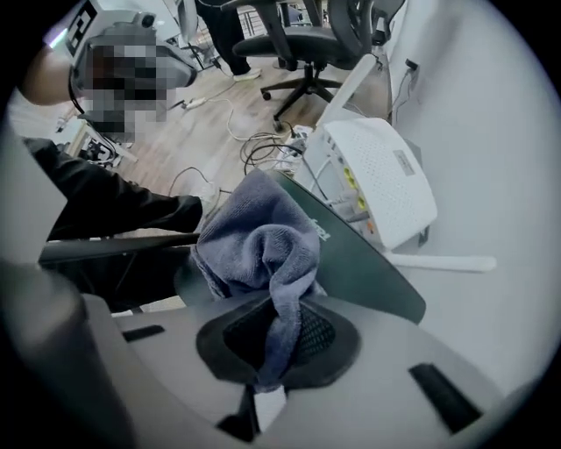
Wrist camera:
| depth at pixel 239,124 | 73.4 cm |
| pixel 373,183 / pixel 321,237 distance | 9.1 cm |
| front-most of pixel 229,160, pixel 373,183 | pixel 373,183 |
